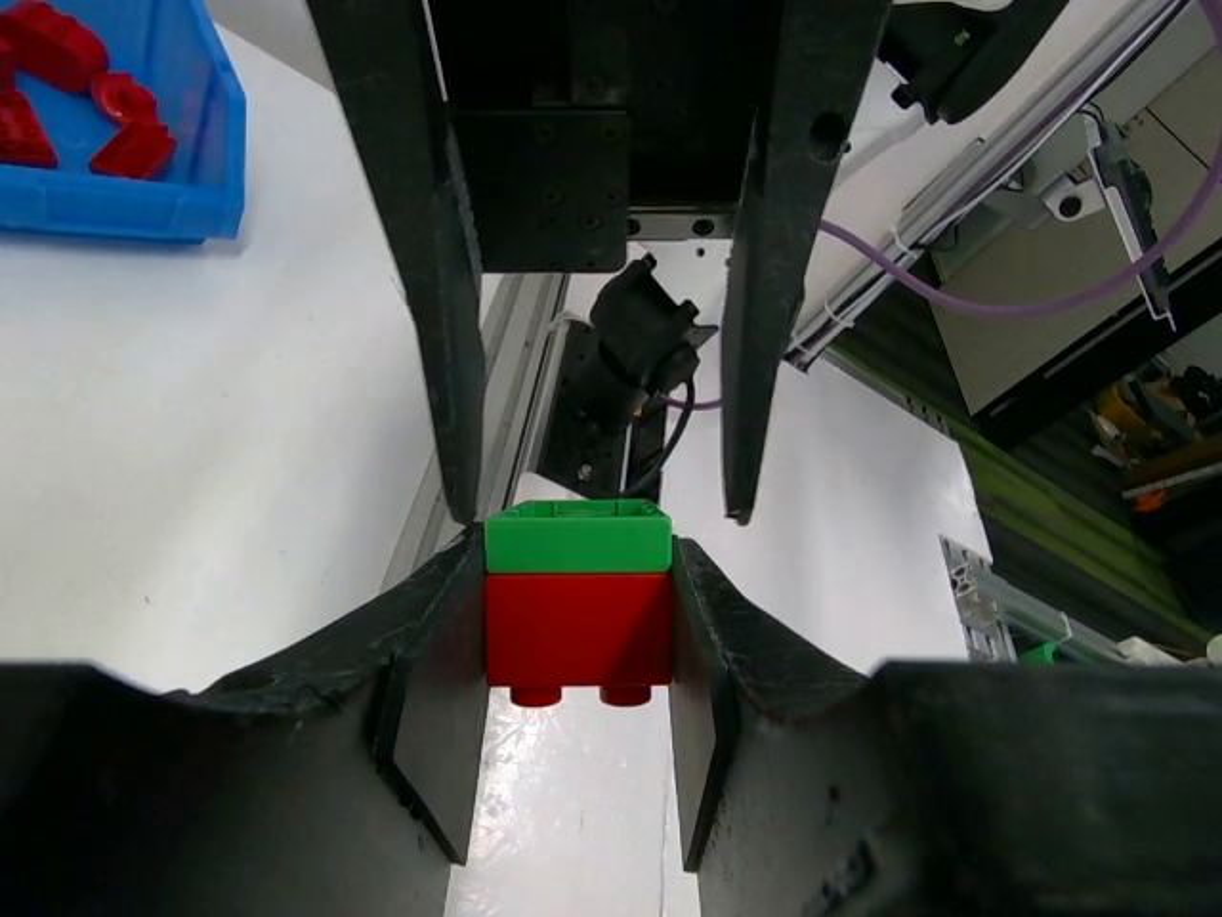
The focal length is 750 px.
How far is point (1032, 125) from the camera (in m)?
0.704
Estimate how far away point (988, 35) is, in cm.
41.3
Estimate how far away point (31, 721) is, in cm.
3.4
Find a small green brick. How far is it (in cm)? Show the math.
Pixel: (548, 535)
Opposite edges: (485, 536), (671, 536)
Size in pixels = 671 - 485 = 186 px
Actual size ≈ 3.2 cm
Depth = focal length * actual size / size in pixels = 750 * 3.2 / 186 = 12.9 cm
